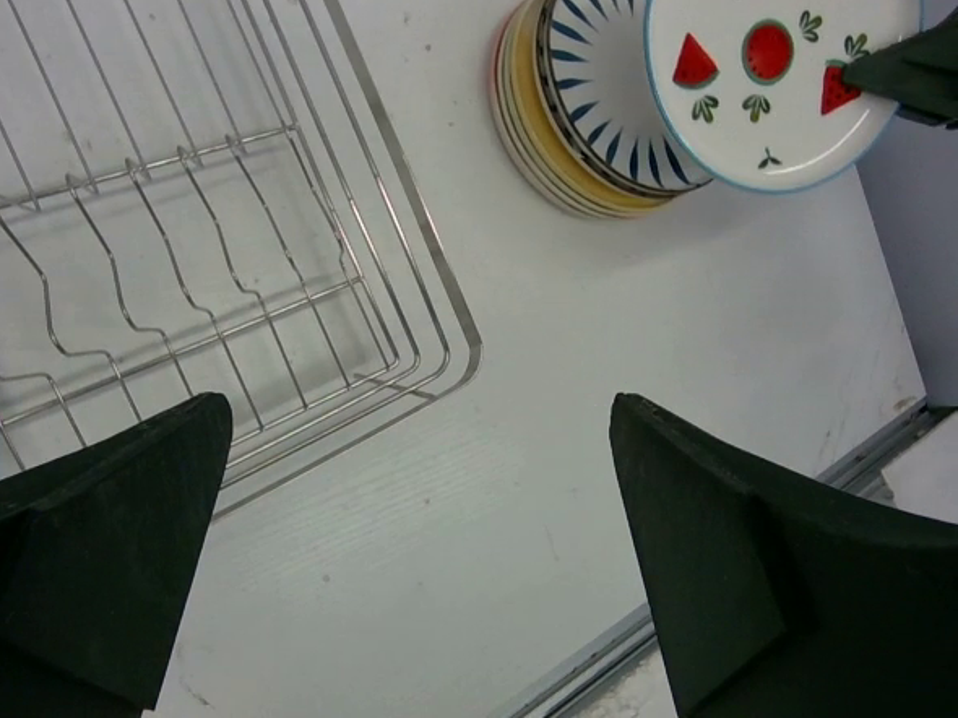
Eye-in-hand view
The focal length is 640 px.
the dish rack @ (202, 218) depth estimate (mm): 402
sideways offset of the dish rack @ (202, 218) from fingertips (mm; use signs: + is right): -147
